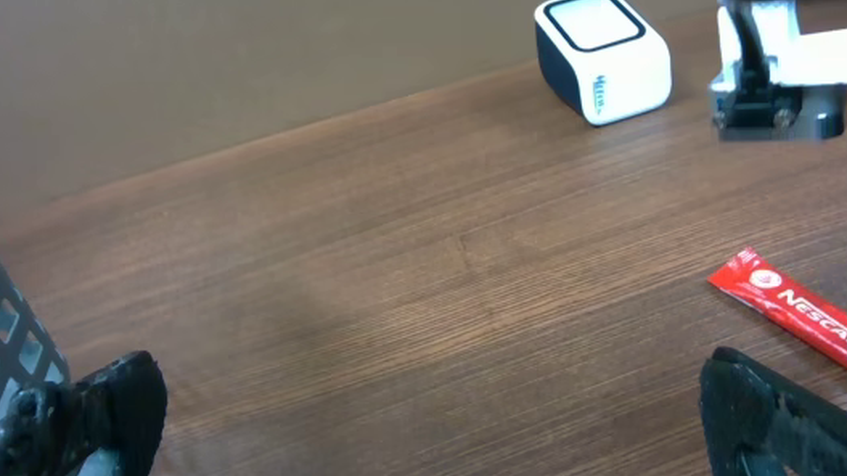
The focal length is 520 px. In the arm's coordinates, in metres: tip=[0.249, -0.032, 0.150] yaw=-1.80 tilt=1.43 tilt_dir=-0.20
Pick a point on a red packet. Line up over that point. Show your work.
Red packet: pixel (749, 280)
Where the gripper would land: below the picture
Offset right in the picture: about 0.149 m
Offset up in the picture: about 0.157 m
Picture right, in the arm's axes = (cos(yaw), sin(yaw)) = (cos(-1.80), sin(-1.80)) = (-0.227, -0.974)
Picture up, in the arm's axes = (-sin(yaw), cos(yaw)) = (0.974, -0.227)
Move = offset right * picture right + offset up * picture up = 0.149 * (-0.227, -0.974) + 0.157 * (0.974, -0.227) = (0.119, -0.181) m
New position = tip + move = (0.249, -0.032) + (0.119, -0.181) = (0.368, -0.213) m
Distance to move = sqrt(0.119^2 + (-0.181)^2) = 0.217 m
Lined up before moving (within 0.02 m)? 0.217 >= 0.02, so no
